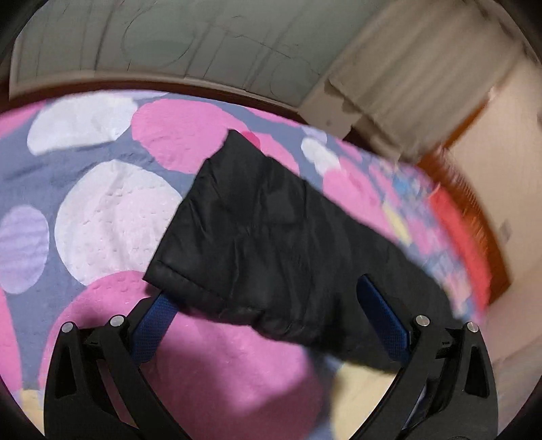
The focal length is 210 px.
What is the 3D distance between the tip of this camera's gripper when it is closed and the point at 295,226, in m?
0.035

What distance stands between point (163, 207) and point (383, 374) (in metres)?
0.222

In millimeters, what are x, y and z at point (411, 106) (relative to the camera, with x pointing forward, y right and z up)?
(1285, 1202, 983)

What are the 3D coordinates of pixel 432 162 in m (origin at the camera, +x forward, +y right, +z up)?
(1.298, 1.336, 0.476)

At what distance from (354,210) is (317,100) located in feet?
7.282

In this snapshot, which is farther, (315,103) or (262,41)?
(315,103)

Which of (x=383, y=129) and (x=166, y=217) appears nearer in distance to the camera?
(x=166, y=217)

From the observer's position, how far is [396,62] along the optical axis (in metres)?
1.215

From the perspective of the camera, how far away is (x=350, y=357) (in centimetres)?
12.0

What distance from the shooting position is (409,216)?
45.6 cm

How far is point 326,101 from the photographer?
1.919m

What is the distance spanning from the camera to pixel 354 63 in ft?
4.987

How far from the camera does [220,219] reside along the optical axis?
10.6 cm

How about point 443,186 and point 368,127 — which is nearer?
point 443,186

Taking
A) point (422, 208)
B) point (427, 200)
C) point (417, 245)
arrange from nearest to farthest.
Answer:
1. point (417, 245)
2. point (422, 208)
3. point (427, 200)

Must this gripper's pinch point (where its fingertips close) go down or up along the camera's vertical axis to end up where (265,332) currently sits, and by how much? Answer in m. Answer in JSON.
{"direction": "down", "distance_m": 0.028}

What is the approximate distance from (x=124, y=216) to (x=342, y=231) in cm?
15.5

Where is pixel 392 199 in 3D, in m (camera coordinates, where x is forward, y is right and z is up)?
(0.427, 0.282, 0.047)

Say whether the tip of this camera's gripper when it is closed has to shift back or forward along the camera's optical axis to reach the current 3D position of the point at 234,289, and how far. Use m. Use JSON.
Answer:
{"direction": "back", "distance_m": 0.037}

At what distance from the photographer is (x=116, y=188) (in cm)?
9.0

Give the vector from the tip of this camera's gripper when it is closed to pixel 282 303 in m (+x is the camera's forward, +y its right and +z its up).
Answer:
(-0.027, 0.006, -0.009)

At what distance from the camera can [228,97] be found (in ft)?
5.161

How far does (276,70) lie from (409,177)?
4.779ft

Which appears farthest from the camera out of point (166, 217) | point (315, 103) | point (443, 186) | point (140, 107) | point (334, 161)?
point (315, 103)

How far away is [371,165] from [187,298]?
1.736 feet

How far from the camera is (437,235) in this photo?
2.198ft

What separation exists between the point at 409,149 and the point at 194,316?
6.297 ft
